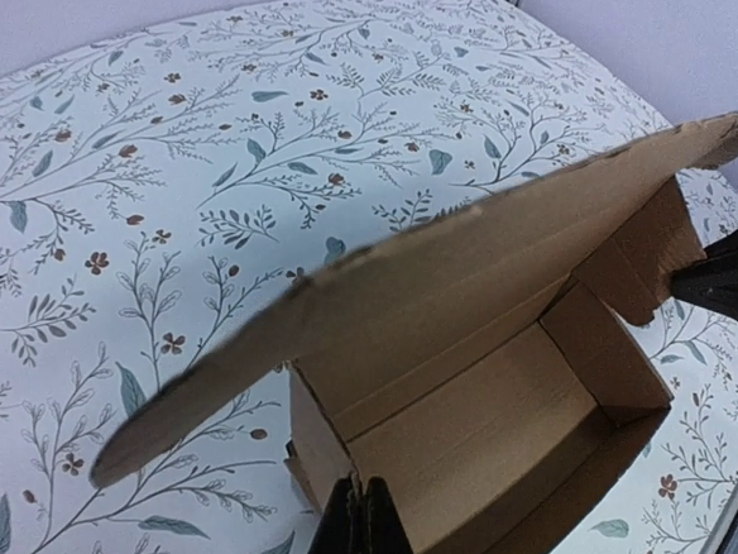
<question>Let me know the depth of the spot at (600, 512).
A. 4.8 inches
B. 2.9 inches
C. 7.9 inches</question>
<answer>C.</answer>
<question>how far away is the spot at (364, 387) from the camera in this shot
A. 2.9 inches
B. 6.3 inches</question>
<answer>B.</answer>
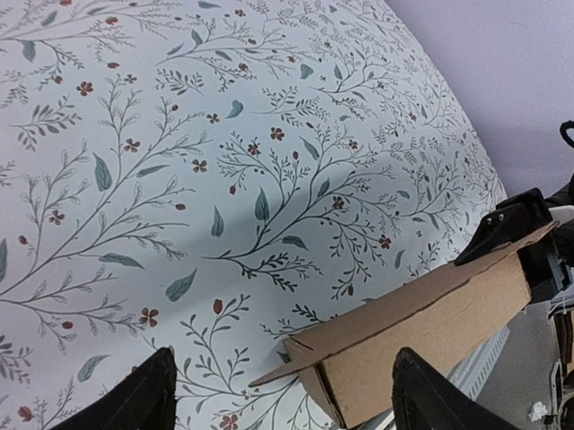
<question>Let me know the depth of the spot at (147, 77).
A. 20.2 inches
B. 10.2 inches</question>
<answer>B.</answer>
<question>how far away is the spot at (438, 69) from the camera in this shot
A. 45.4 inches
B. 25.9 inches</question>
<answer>B.</answer>
